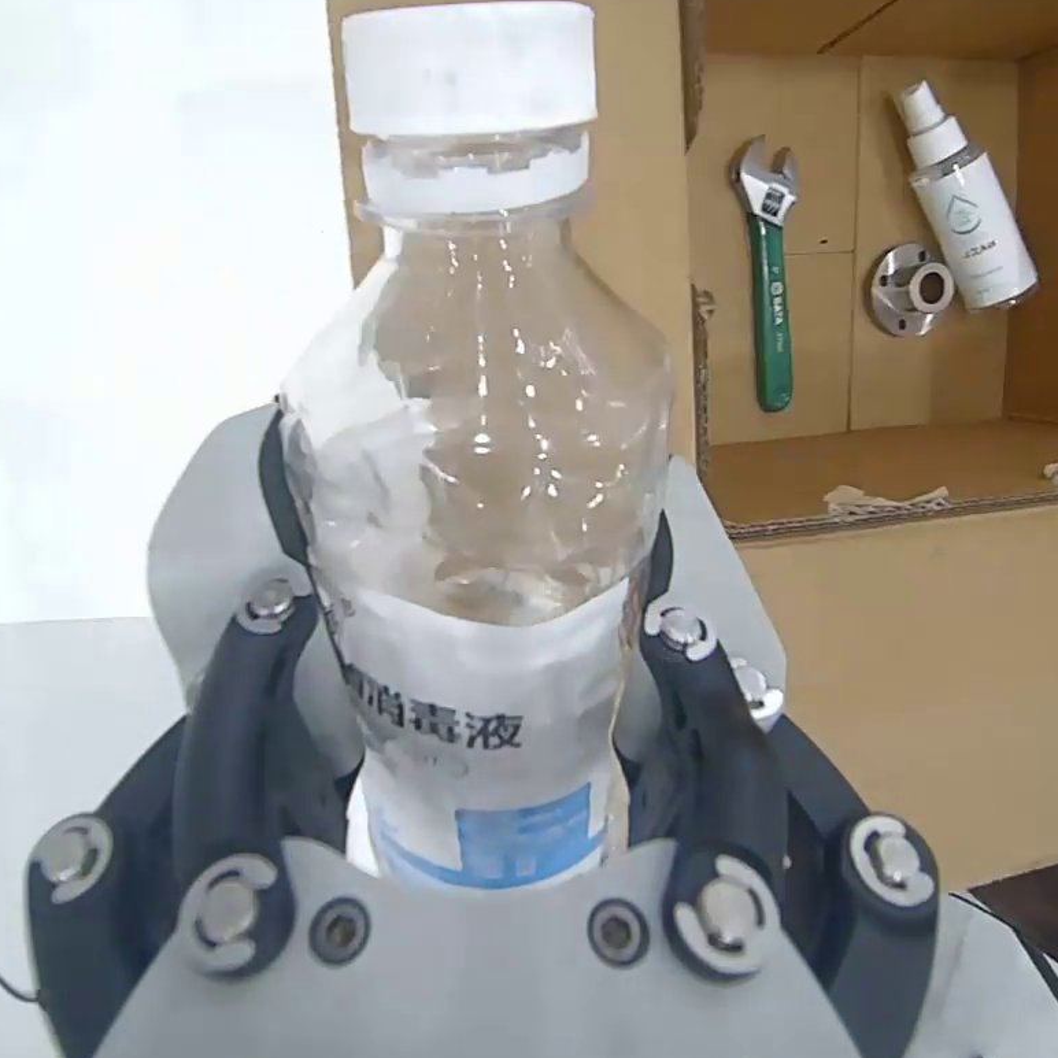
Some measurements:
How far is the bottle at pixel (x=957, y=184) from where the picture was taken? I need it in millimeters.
about 355 millimeters

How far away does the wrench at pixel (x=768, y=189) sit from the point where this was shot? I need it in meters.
about 0.364 meters

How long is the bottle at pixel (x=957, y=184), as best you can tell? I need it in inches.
about 5.4 inches

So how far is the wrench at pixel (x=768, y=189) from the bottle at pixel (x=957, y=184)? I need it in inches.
about 4.2 inches

